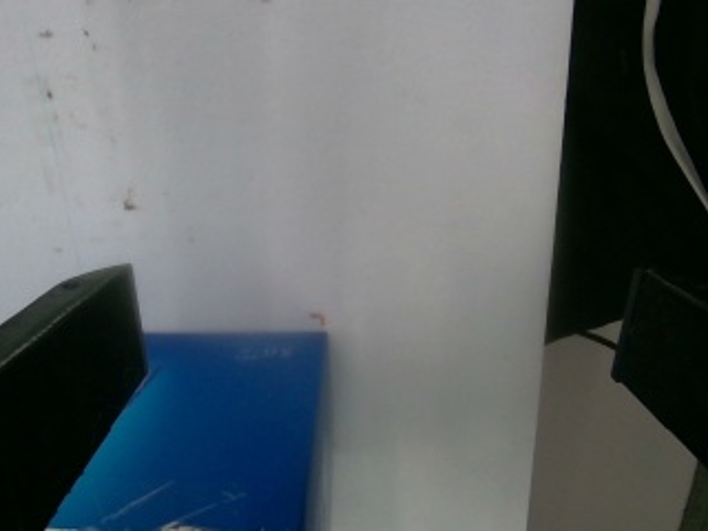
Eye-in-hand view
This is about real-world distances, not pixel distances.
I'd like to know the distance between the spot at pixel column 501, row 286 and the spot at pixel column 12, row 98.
Approx. 31.4 cm
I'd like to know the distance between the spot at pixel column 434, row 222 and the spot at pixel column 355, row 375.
Approx. 11.5 cm
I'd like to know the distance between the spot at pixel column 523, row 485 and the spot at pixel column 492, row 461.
Approx. 3.2 cm
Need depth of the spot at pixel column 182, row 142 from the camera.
Approx. 27.7 cm
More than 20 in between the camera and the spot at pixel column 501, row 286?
No
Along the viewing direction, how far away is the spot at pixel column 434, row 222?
Approx. 29.3 cm
